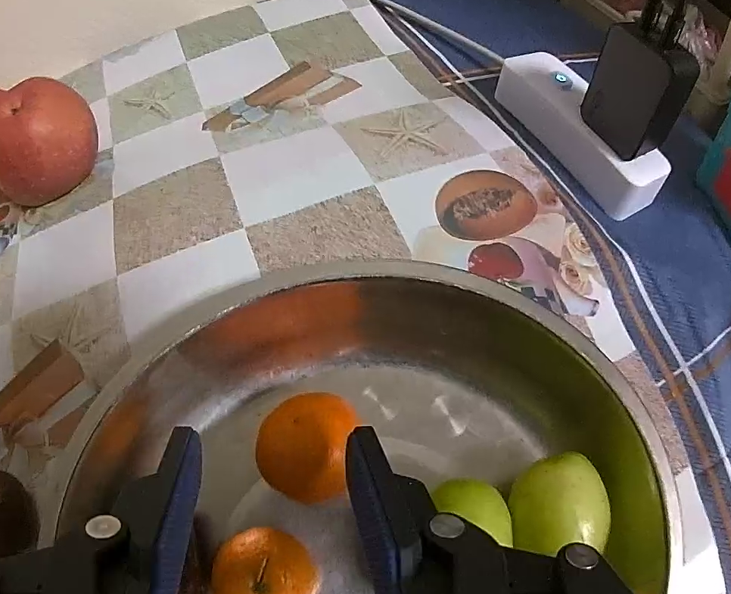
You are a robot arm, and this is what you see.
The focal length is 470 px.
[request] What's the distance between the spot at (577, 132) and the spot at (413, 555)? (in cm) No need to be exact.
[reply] 23 centimeters
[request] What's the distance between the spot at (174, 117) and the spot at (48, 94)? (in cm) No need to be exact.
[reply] 9 centimeters
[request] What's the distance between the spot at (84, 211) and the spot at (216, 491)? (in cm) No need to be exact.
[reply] 18 centimeters
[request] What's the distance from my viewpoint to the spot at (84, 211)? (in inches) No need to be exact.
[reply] 9 inches
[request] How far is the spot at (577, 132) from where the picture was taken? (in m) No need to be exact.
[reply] 0.23 meters
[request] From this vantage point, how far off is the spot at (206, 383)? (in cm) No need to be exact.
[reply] 17 centimeters
